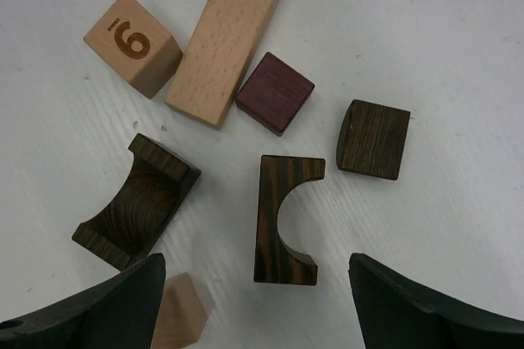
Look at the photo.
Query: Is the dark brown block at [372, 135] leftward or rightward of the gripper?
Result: From what I can see, right.
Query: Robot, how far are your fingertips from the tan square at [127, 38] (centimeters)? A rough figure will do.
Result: Around 11 cm, I'd say.
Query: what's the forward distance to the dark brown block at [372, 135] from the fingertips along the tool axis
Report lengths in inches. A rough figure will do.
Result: Looks like 2 in.
